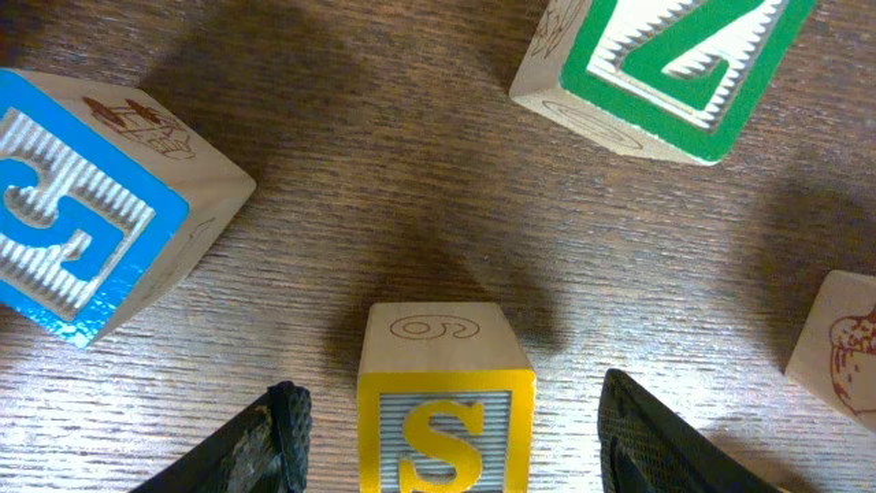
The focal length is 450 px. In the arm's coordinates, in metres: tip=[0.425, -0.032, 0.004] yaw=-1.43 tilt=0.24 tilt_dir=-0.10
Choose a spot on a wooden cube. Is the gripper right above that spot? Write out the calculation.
Wooden cube: pixel (831, 367)
Spot straight below the gripper: (434, 404)
Error right in the image ≈ 0.092 m
Error up in the image ≈ 0.005 m
Image right, in the arm's axes = (cos(yaw), sin(yaw)) = (cos(-1.43), sin(-1.43)) = (0.140, -0.990)
Image up, in the arm's axes = (-sin(yaw), cos(yaw)) = (0.990, 0.140)
Move = error right × image right + error up × image up = 0.092 × (0.140, -0.990) + 0.005 × (0.990, 0.140) = (0.018, -0.090) m
New position = tip + move = (0.425, -0.032) + (0.018, -0.090) = (0.443, -0.122) m
Distance to move = √(0.018² + (-0.090)²) = 0.092 m
Lined up (within 0.02 m)? 0.092 ≥ 0.02, so no
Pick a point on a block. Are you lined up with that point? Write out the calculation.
Block: pixel (445, 369)
Spot straight below the gripper: (434, 404)
Error right in the image ≈ 0.001 m
Error up in the image ≈ 0.019 m
Image right, in the arm's axes = (cos(yaw), sin(yaw)) = (cos(-1.43), sin(-1.43)) = (0.140, -0.990)
Image up, in the arm's axes = (-sin(yaw), cos(yaw)) = (0.990, 0.140)
Move = error right × image right + error up × image up = 0.001 × (0.140, -0.990) + 0.019 × (0.990, 0.140) = (0.019, 0.002) m
New position = tip + move = (0.425, -0.032) + (0.019, 0.002) = (0.444, -0.030) m
Distance to move = √(0.019² + 0.002²) = 0.019 m
Lined up (within 0.02 m)? 0.019 < 0.02, so yes
